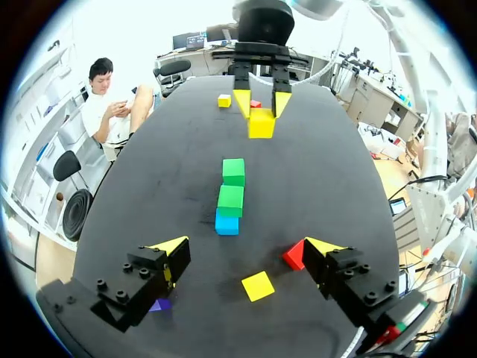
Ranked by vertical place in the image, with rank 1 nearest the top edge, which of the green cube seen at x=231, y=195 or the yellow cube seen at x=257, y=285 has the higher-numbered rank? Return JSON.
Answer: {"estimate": "the yellow cube"}
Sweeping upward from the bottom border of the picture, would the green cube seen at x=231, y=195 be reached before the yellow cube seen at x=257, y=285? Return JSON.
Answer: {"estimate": "no"}
